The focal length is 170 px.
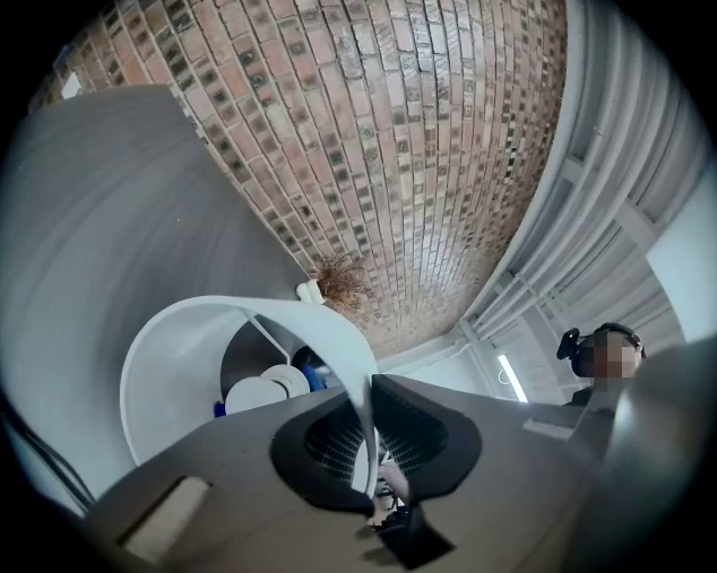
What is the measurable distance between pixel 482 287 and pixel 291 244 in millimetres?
2225

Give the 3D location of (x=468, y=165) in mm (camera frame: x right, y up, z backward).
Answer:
(509, 567, -613)

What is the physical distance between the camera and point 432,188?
68.3 cm

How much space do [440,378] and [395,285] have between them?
284.7 cm

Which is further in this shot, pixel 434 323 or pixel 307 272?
pixel 434 323

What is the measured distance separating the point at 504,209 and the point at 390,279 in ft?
3.13

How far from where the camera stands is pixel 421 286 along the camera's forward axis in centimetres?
138.9

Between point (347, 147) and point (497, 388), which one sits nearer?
point (347, 147)

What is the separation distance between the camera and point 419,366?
3100 mm

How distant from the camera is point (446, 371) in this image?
2.98 meters

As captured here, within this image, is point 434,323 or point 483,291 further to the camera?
point 434,323

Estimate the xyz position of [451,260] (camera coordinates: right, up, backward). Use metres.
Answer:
(0.712, 0.201, -1.203)

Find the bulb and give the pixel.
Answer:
(262,393)

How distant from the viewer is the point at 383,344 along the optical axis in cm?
253.5

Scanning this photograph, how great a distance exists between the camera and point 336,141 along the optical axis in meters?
0.46

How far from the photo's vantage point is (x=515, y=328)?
2.10 meters

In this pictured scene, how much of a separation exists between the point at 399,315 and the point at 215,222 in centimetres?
171.2

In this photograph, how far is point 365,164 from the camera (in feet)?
1.79
